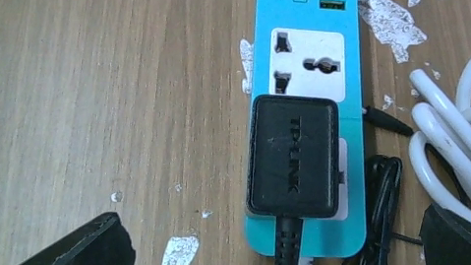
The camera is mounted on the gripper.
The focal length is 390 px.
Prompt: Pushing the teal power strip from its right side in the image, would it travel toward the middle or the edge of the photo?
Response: the middle

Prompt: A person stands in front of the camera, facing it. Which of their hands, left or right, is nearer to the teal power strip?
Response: left

